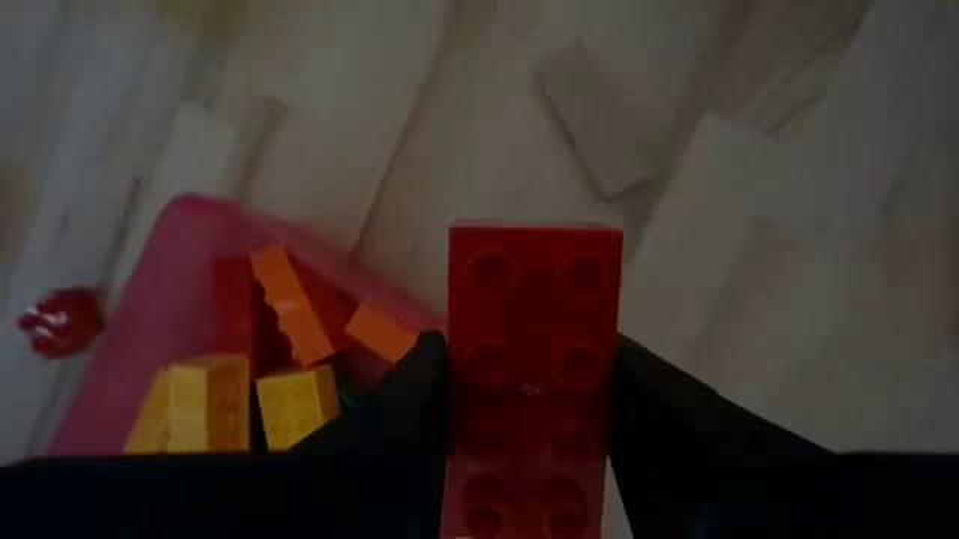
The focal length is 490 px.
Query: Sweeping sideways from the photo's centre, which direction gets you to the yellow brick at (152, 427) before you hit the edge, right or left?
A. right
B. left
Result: B. left
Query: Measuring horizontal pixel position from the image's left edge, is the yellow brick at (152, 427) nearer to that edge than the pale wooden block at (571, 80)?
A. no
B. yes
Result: B. yes
